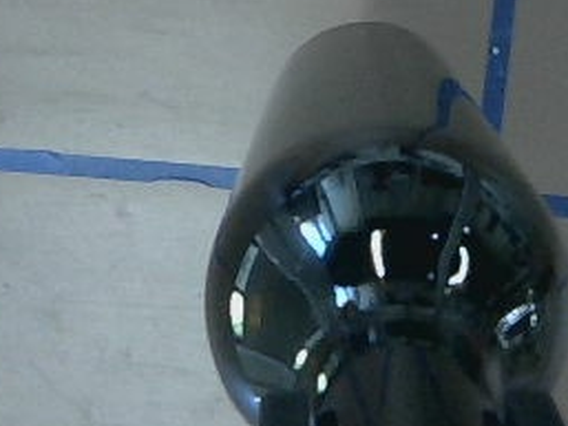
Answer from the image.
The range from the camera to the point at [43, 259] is 18.6 in.
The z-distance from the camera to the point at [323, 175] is 7.3 in.
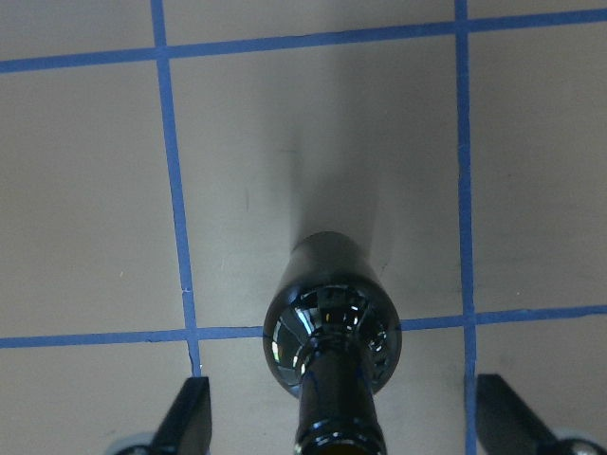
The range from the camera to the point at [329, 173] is 14.3 in.
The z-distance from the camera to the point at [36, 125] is 14.4 in.
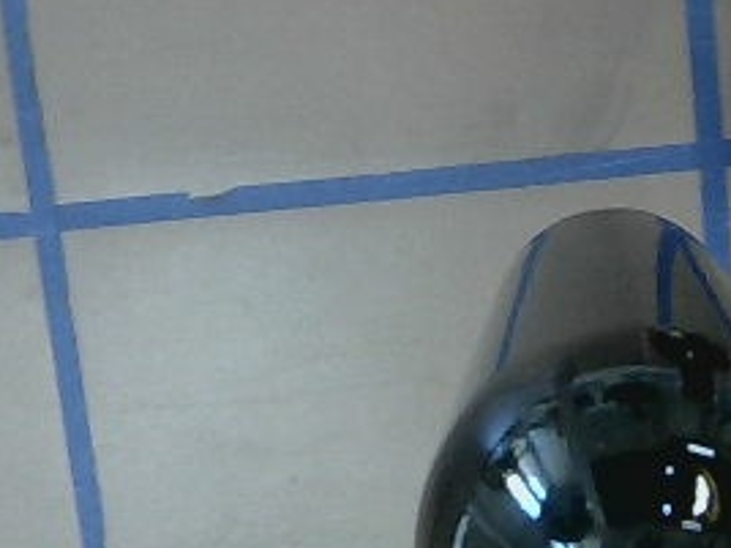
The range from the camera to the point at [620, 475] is 7.1 in.
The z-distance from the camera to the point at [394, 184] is 18.1 in.
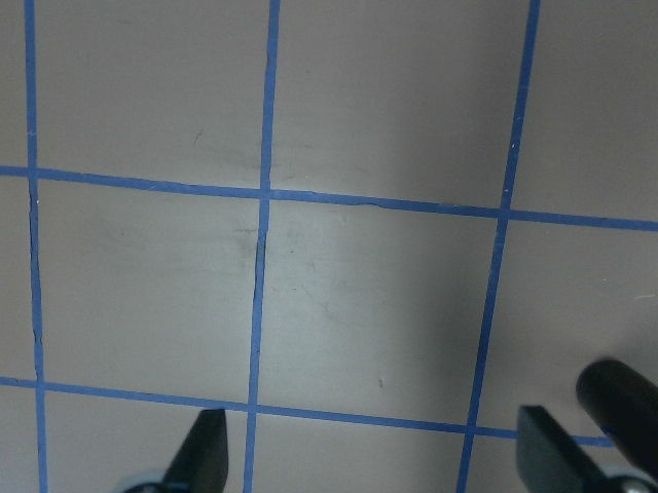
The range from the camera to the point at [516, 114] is 17.9 in.
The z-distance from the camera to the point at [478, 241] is 18.9 in.
